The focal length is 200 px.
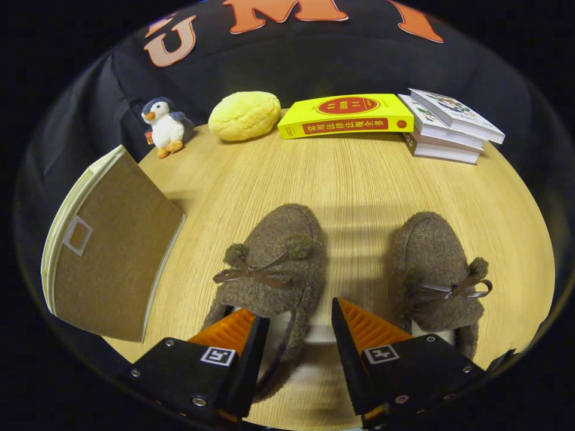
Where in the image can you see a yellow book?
(347, 115)

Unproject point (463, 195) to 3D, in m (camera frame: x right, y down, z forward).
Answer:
(0.269, -0.040, 0.213)

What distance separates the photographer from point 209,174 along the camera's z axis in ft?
1.223

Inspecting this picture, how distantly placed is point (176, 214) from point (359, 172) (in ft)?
0.977

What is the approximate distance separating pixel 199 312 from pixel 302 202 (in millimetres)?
217

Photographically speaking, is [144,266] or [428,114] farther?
[428,114]

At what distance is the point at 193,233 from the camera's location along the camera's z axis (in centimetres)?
28.4

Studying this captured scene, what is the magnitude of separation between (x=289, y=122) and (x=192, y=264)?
1.113ft

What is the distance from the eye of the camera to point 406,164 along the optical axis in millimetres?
274

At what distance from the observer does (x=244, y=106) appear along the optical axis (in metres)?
0.347

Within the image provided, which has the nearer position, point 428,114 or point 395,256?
point 395,256

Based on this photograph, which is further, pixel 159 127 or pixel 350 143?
pixel 159 127

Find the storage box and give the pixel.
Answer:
[112, 263]

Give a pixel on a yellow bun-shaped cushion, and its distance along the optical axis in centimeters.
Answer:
[245, 115], 35.5 centimeters

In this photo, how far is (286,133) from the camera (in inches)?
14.60

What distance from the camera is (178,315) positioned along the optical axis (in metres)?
0.201

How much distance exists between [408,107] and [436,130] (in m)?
0.109

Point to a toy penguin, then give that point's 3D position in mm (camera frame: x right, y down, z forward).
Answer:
[166, 127], at (-359, -299, 441)

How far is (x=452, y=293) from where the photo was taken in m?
0.092

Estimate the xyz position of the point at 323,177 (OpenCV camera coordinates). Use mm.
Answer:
(55, -67, 292)

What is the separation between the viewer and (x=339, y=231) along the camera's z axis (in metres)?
0.231
